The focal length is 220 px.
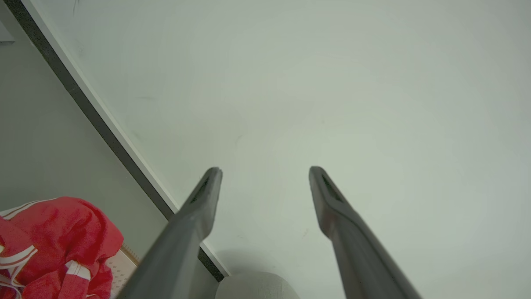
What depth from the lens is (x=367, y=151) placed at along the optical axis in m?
0.64

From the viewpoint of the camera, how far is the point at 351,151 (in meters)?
0.64

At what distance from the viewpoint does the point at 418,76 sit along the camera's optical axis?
55.2cm

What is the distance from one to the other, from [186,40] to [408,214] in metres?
0.87

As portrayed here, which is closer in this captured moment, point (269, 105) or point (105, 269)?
point (105, 269)

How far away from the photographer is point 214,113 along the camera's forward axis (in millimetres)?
592

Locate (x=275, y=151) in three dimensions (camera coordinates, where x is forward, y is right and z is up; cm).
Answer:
(64.1, 3.0, -0.8)

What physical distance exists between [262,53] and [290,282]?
892 mm

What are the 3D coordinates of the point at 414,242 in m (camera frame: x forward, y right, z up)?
(0.793, 0.565, -0.352)

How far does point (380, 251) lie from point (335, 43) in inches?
22.09

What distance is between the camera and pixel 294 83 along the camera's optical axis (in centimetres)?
56.1

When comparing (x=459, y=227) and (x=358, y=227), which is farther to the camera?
(x=459, y=227)

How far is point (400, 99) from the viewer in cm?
57.8

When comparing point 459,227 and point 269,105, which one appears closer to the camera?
point 269,105

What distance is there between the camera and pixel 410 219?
748 mm

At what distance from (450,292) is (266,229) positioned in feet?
3.07

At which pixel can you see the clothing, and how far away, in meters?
(53, 234), 0.301 meters

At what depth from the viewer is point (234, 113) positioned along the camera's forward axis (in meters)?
0.59
